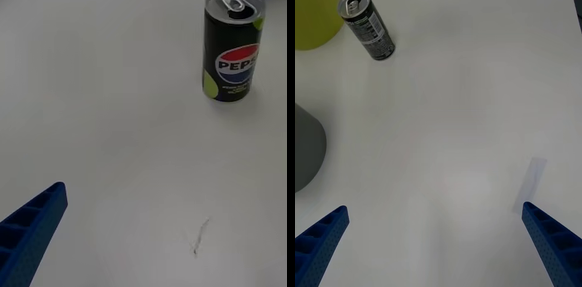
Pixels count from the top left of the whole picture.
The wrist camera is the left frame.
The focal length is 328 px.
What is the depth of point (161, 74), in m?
0.359
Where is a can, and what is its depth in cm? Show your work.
Position in the image: (233, 46)
Edge pixels: (204, 43), (259, 45)
Apparent size = sqrt((259 - 204)^2 + (45 - 43)^2) = 55 px
True size ≈ 4.9 cm
Distance = focal length * true size / apparent size = 328 * 4.9 / 55 = 29.2 cm
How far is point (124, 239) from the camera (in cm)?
24.2
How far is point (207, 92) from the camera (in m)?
0.334
